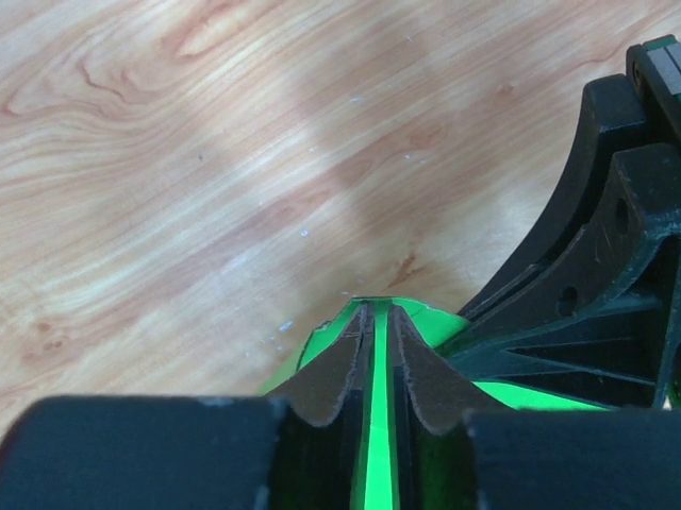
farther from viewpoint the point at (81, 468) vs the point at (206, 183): The point at (206, 183)
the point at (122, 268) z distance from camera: 0.251 m
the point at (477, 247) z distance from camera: 0.257 m
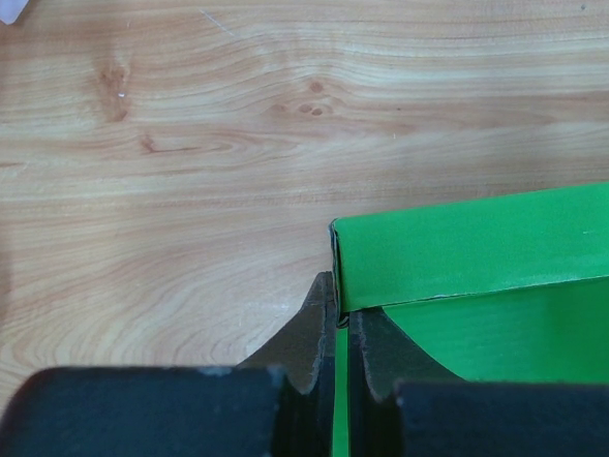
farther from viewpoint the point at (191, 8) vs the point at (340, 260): The point at (191, 8)
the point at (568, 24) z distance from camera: 0.185 m
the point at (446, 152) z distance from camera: 0.187 m
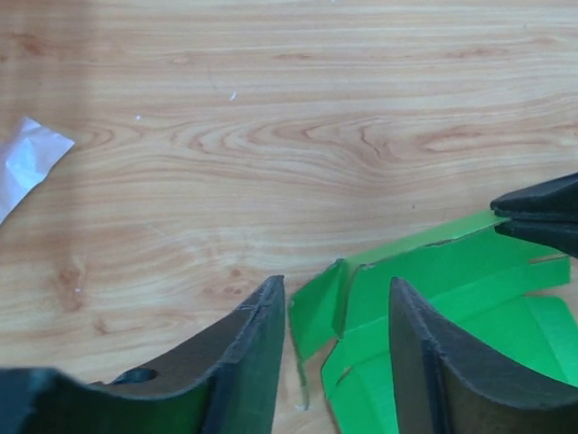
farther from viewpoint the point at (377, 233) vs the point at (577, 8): The point at (577, 8)
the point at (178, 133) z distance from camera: 0.319 m
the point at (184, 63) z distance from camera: 0.343 m
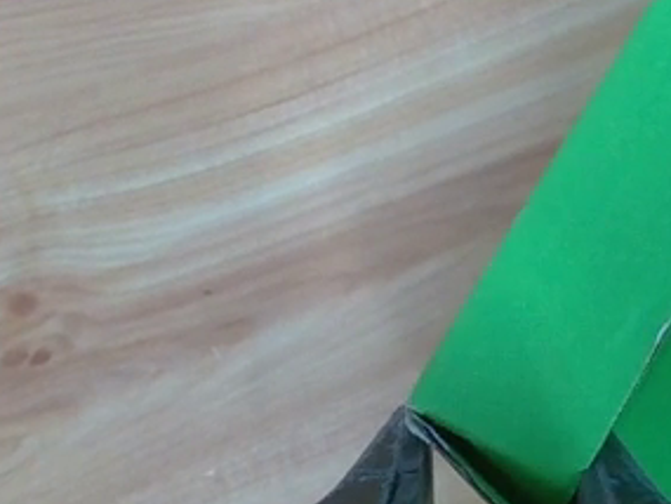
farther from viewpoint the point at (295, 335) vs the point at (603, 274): The point at (295, 335)
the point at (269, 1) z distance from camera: 0.217 m
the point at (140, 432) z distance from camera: 0.207 m
